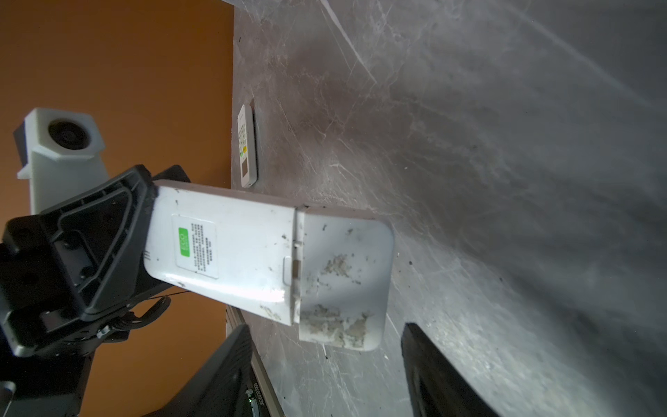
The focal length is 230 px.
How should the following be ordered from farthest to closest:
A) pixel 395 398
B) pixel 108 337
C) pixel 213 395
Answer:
1. pixel 108 337
2. pixel 395 398
3. pixel 213 395

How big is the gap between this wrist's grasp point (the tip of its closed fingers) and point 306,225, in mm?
42

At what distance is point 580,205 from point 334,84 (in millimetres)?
181

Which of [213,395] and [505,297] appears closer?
[213,395]

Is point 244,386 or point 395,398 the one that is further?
point 395,398

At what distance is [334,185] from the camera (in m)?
0.21

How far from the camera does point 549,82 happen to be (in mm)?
91

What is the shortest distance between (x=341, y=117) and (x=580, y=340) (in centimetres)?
18.2

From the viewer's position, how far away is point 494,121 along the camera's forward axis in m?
0.11

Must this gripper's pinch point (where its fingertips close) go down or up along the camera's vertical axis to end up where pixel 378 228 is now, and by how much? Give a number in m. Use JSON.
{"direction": "up", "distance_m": 0.041}

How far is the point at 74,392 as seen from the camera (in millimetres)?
189

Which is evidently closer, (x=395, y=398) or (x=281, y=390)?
(x=395, y=398)

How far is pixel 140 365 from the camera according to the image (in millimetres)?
586

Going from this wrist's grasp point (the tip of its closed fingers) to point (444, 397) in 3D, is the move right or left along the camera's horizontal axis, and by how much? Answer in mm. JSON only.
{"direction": "right", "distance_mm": 33}

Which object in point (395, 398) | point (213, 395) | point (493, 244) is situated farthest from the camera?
point (395, 398)

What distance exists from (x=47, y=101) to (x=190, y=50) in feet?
0.89

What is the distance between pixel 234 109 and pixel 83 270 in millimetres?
484

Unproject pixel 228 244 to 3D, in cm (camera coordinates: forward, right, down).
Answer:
(11.5, -4.7, 2.0)

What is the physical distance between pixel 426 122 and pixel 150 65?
1.982 feet

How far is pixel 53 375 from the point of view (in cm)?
18.6

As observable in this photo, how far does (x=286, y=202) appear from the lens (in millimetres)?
105

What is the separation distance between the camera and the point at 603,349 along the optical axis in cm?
8.0

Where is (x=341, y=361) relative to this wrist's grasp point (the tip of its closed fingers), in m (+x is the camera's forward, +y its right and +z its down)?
(0.113, 0.015, 0.081)

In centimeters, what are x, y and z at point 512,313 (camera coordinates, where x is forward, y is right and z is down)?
(10.2, 8.1, 4.6)

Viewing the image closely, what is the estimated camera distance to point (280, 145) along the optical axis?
1.044 ft

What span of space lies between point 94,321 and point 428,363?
0.614 ft

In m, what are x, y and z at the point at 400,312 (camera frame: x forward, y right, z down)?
(0.152, 0.049, 0.068)
